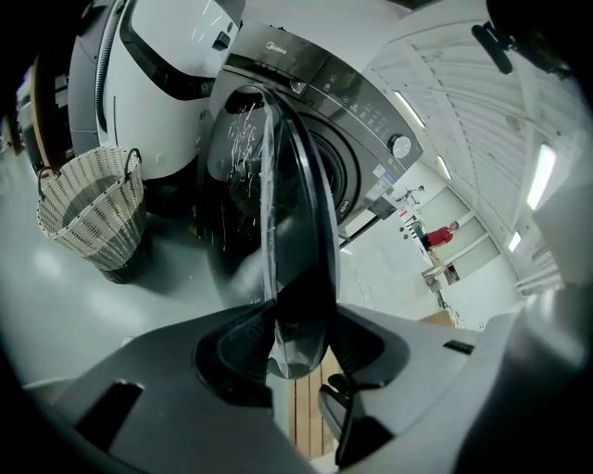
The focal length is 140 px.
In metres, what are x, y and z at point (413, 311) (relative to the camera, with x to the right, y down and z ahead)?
(2.161, 1.438, 2.006)

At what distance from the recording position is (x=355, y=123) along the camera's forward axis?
10.78 inches

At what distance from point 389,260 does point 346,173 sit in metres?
2.816

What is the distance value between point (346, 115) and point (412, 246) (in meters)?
3.062

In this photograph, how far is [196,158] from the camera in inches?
24.93

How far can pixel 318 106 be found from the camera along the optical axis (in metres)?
0.250

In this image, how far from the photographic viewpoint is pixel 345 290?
58.80 inches

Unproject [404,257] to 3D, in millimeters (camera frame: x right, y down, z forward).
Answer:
(2162, 459, 2461)

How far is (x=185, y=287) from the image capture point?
1.675 ft

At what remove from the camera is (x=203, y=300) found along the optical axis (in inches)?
20.74

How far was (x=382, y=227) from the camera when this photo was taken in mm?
2832

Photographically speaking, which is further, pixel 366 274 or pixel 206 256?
pixel 366 274

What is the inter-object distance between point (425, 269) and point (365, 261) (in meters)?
1.485

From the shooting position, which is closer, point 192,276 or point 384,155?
point 384,155

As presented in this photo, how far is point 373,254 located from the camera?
2.356m

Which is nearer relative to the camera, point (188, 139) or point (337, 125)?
point (337, 125)

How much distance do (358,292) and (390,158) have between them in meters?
1.625

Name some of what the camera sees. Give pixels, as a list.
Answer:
- door (292,241)
